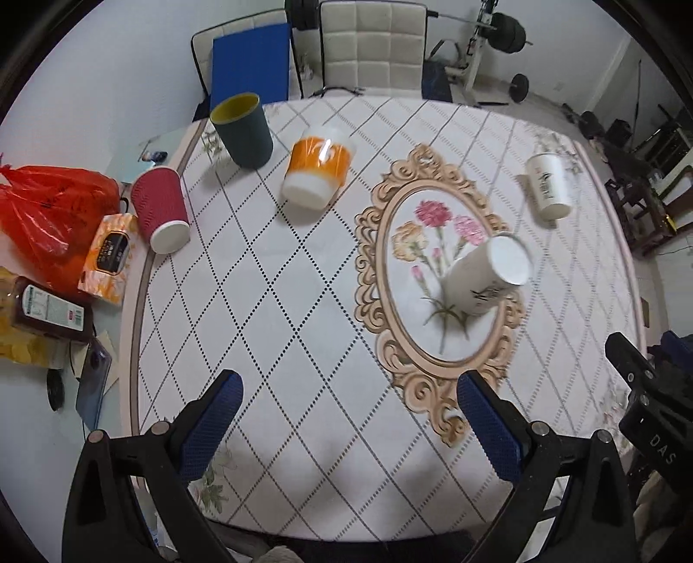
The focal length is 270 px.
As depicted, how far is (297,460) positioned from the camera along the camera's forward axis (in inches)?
9.58

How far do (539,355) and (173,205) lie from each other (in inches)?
20.20

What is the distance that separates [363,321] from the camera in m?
0.29

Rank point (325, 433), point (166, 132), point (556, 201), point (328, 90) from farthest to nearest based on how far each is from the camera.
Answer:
1. point (328, 90)
2. point (166, 132)
3. point (556, 201)
4. point (325, 433)

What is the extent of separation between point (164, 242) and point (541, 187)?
0.54 metres

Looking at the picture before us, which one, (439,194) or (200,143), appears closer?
(439,194)

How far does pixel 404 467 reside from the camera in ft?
0.78

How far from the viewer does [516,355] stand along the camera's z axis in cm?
26.8

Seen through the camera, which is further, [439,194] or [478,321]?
[439,194]

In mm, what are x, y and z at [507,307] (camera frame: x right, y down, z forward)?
(196, 17, 285)

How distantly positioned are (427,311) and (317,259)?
0.14 metres

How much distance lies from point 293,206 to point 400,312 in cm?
19.2

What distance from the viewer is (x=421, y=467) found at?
0.24 metres

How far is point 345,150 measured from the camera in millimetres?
284

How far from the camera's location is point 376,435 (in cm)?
25.0

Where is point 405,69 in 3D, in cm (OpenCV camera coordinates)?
(22.7, -89.9, 76.4)

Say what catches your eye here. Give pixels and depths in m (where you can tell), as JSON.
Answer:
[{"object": "dark green cup", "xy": [244, 126], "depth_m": 0.273}, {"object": "table", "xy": [303, 303], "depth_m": 0.294}, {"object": "red bag", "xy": [48, 208]}, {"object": "orange-and-white cup", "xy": [316, 167], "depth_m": 0.271}, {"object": "red cup", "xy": [161, 210], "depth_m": 0.269}]

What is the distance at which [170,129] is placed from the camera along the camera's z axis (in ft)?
2.10
